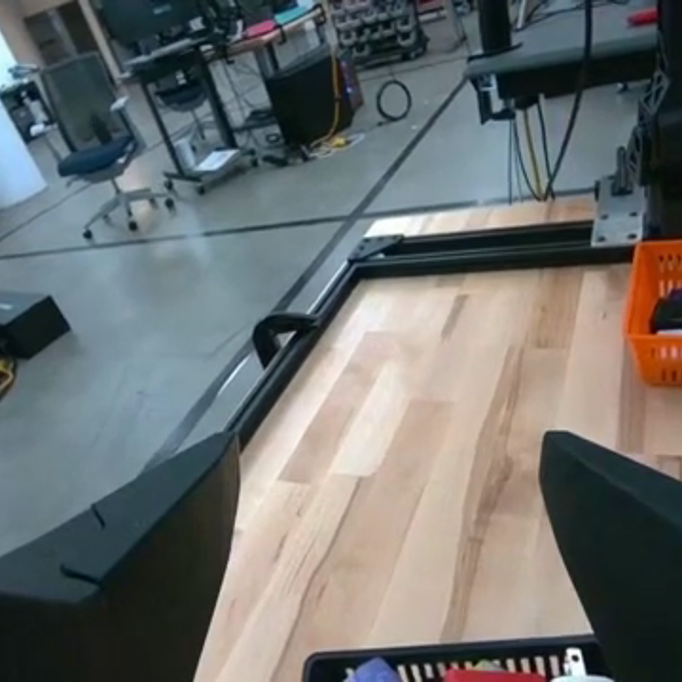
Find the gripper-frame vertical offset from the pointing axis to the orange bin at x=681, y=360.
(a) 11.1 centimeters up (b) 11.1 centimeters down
b
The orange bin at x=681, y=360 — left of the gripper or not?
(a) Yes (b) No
b
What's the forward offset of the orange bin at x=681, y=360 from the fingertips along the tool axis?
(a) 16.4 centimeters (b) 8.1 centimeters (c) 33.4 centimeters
c
